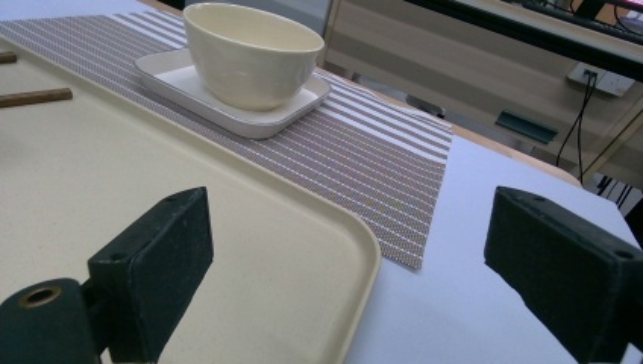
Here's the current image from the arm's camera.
> Which is the more faraway one, the spot at (311, 234) or the spot at (90, 296)?
the spot at (311, 234)
> distance from camera to the spot at (150, 304)?
6.4 cm
> In three-dimensional space, how far apart are the spot at (311, 234) and the spot at (150, 304)?
13.8 cm
> Give me the range from the camera to the spot at (560, 237).
7.2 cm
> Which is nearest the camera out of the spot at (260, 44) and the spot at (393, 88)?
the spot at (260, 44)
